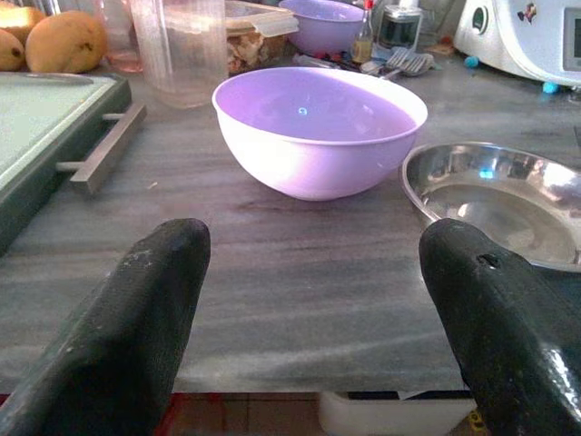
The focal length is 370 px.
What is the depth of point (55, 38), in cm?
40.3
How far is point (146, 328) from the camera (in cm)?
6.2
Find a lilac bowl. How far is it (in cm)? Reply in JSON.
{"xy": [320, 133], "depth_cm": 29.2}
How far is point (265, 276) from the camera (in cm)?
19.5
